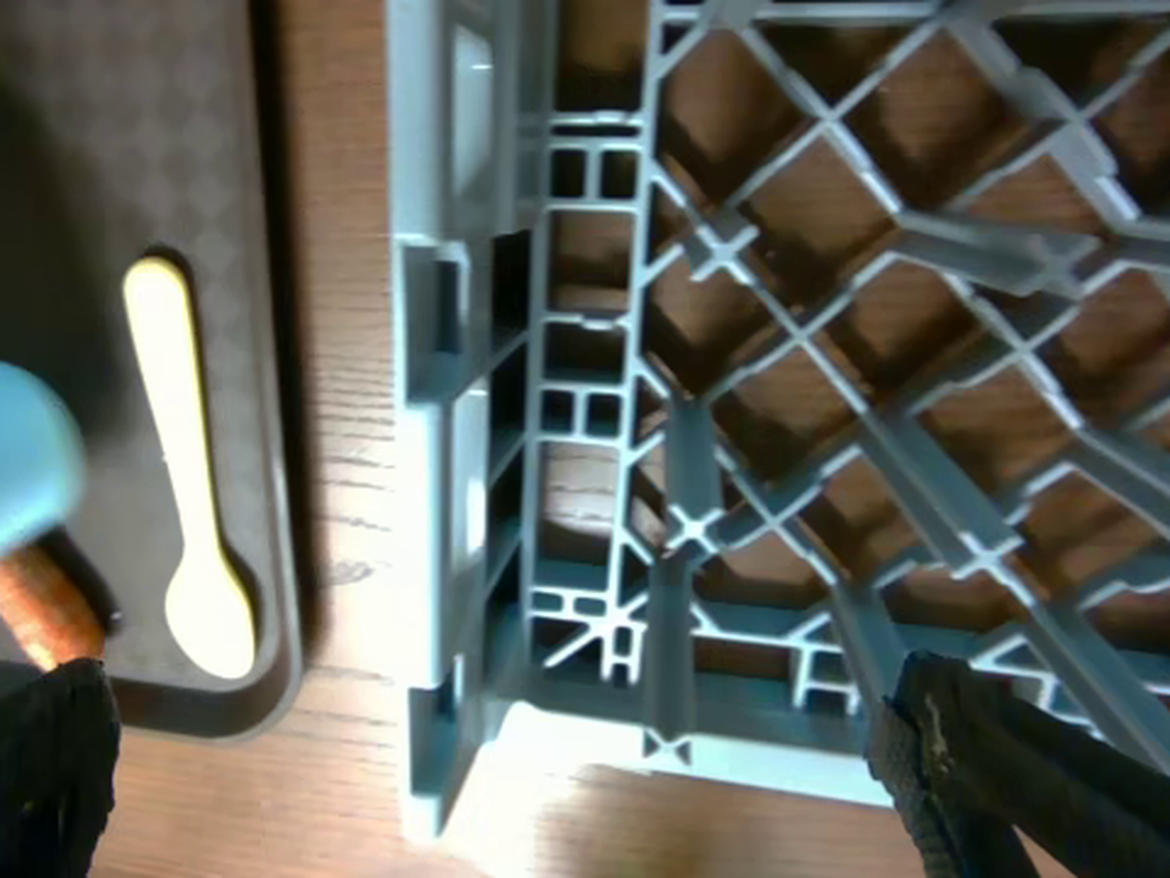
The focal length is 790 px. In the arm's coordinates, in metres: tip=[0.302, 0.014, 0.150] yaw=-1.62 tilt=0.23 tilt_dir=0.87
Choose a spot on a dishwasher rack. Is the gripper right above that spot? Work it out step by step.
Dishwasher rack: at (474, 488)
Going straight down, the gripper lands at: (582, 417)
Offset right in the picture ~ -0.020 m
Offset up in the picture ~ -0.003 m
Picture right, in the arm's axes = (cos(yaw), sin(yaw)) = (cos(-1.62), sin(-1.62)) = (-0.049, -0.999)
Picture up, in the arm's axes = (-sin(yaw), cos(yaw)) = (0.999, -0.049)
Move = offset right * picture right + offset up * picture up = -0.020 * (-0.049, -0.999) + (-0.003) * (0.999, -0.049) = (-0.002, 0.020) m
New position = tip + move = (0.302, 0.014) + (-0.002, 0.020) = (0.300, 0.034) m
Length of the move = sqrt((-0.002)**2 + 0.020**2) = 0.02010 m
Lined up (within 0.02 m)? 0.02010 >= 0.02, so no
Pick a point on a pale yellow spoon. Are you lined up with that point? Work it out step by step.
Pale yellow spoon: at (166, 418)
Going straight down, the gripper lands at: (582, 417)
Offset right in the picture ~ -0.141 m
Offset up in the picture ~ -0.011 m
Picture right, in the arm's axes = (cos(yaw), sin(yaw)) = (cos(-1.62), sin(-1.62)) = (-0.049, -0.999)
Picture up, in the arm's axes = (-sin(yaw), cos(yaw)) = (0.999, -0.049)
Move = offset right * picture right + offset up * picture up = -0.141 * (-0.049, -0.999) + (-0.011) * (0.999, -0.049) = (-0.004, 0.141) m
New position = tip + move = (0.302, 0.014) + (-0.004, 0.141) = (0.298, 0.155) m
Length of the move = sqrt((-0.004)**2 + 0.141**2) = 0.141 m
Lined up (within 0.02 m)? 0.141 >= 0.02, so no
